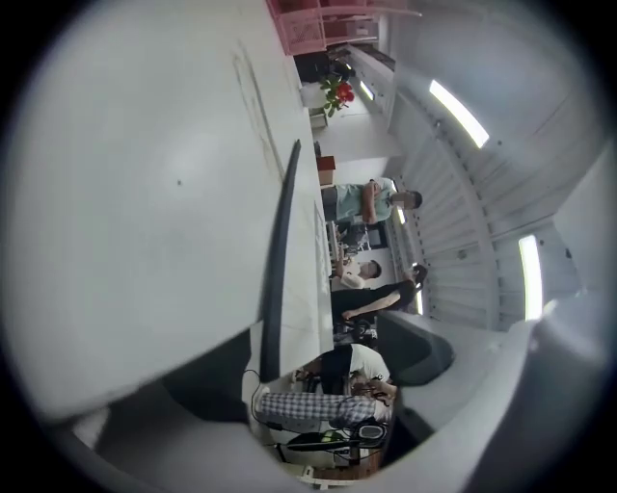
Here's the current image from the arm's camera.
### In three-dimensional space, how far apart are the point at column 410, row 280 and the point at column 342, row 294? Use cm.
They're about 60.8 cm apart.

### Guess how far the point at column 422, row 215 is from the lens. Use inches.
Looks like 109.3 in.

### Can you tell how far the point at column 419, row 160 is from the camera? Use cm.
238.5 cm, roughly.

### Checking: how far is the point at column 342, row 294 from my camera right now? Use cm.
I'd estimate 120.6 cm.

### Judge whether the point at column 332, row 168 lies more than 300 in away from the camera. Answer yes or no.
no

